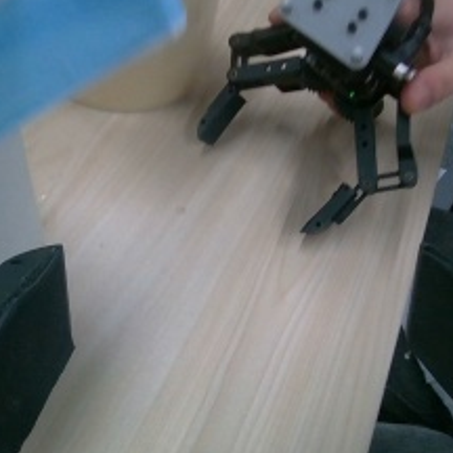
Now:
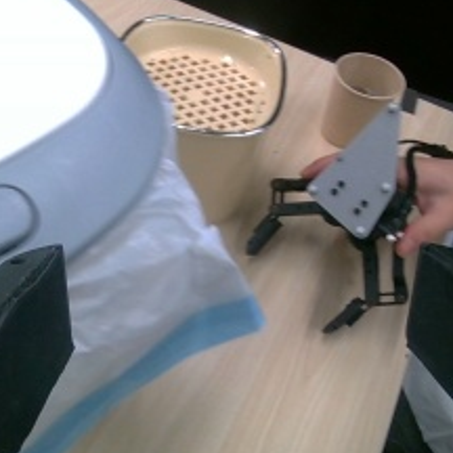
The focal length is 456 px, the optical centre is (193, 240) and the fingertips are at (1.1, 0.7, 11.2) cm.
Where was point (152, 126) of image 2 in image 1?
out of view
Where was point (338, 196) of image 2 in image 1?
[324, 10]
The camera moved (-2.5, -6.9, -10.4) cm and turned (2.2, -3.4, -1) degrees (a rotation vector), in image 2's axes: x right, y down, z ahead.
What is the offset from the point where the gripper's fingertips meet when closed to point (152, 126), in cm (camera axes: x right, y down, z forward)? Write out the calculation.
In image 1: out of view, so can't triangulate
Depth ≈ 16.7 cm
Right of the camera = (x − centre x) × depth / focal length = (152 − 193) × 16.7 / 456 = -1.5 cm
Down from the camera = (y − centre y) × depth / focal length = (126 − 240) × 16.7 / 456 = -4.2 cm
Offset = (right, down, depth) − fingertips = (-1.5, -4.2, 16.7) − (1.1, 0.7, 11.2) = (-2.6, -4.9, 5.5) cm
Is that point where the fingertips would close? no
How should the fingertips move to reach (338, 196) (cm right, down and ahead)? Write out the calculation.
In image 1: (324, 10)
Lens distortion: small
Corrected for the turn = (324, 10) rotated by (-2.2, 3.4, 1) degrees = (355, 30)
Shift in y = 30 − 196 = -166 px
Pixels from centre = 30 − 240 = -210 px
Depth = (focal length × move down − pixels from centre × move ahead) / shift = (456 × (-6.9) − (-210) × (-10.4)) / (-166) = (-3146.4 − 2184) / (-166) = -5330.4 / (-166) = 32.1 cm
Right of the camera = (x − centre x) × depth / focal length = (338 − 193) × 32.1 / 456 = 10.2 cm
Down from the camera = (y − centre y) × depth / focal length = (196 − 240) × 32.1 / 456 = -3.1 cm
Offset = (right, down, depth) − fingertips = (10.2, -3.1, 32.1) − (1.1, 0.7, 11.2) = (9.1, -3.8, 20.9) cm
Is that point where the fingertips would close? no
